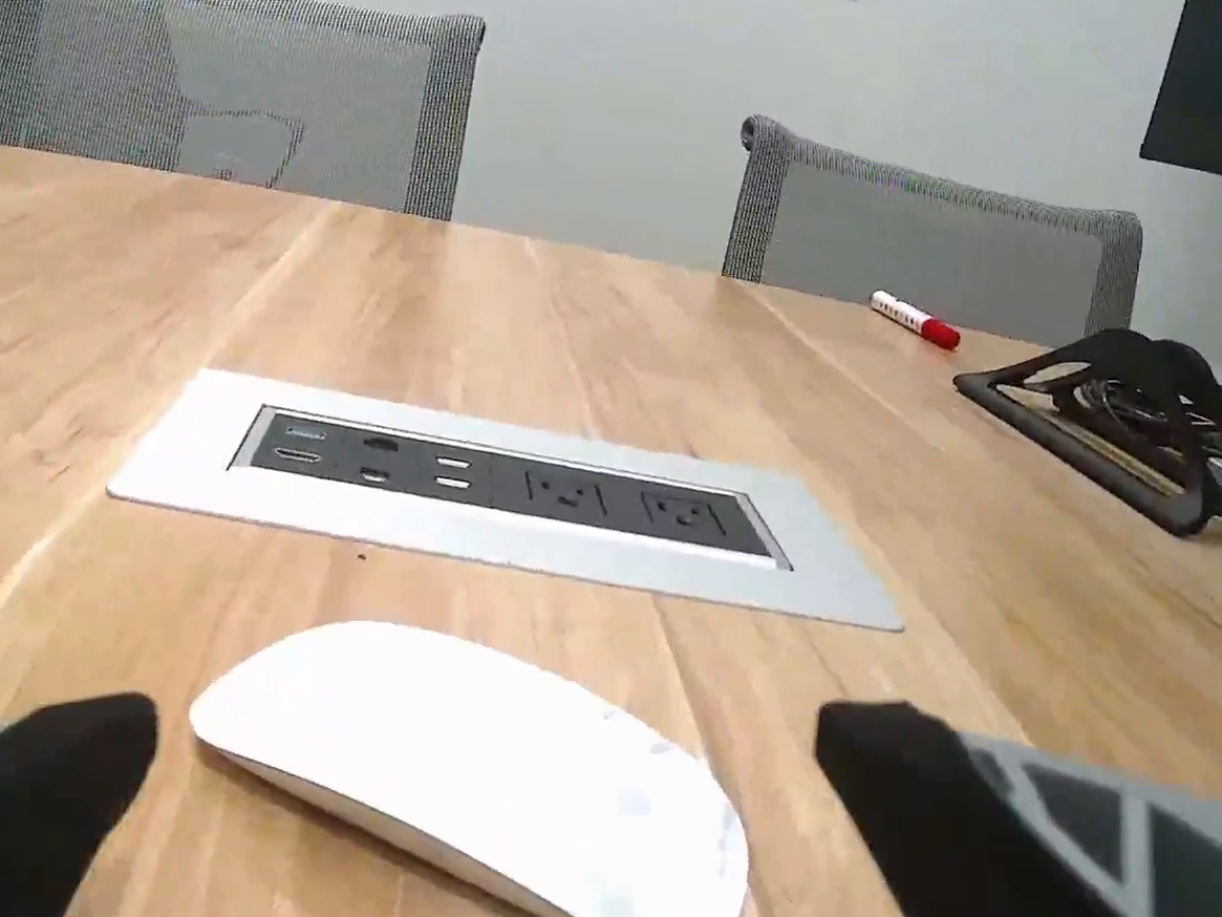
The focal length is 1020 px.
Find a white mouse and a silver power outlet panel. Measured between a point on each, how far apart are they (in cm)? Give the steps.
White mouse: at (470, 791), depth ≈ 18.0 cm
Silver power outlet panel: at (506, 494), depth ≈ 34.6 cm
Offset across the image ≈ 4.5 cm
Depth offset = 34.6 - 18.0 = 16.6 cm
Straight-line distance = √(offset across the image² + depth offset²) = √(4.5² + 16.6²) = 17.2 cm
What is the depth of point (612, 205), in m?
2.62
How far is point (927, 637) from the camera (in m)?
0.31
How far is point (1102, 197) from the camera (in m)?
1.44
